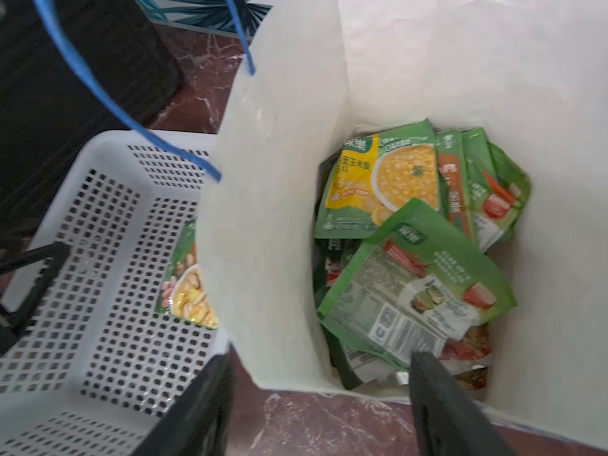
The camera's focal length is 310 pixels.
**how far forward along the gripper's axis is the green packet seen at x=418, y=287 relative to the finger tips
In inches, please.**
about 5.8 inches

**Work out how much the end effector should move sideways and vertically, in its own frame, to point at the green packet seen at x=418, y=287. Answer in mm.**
right 84 millimeters, down 103 millimeters

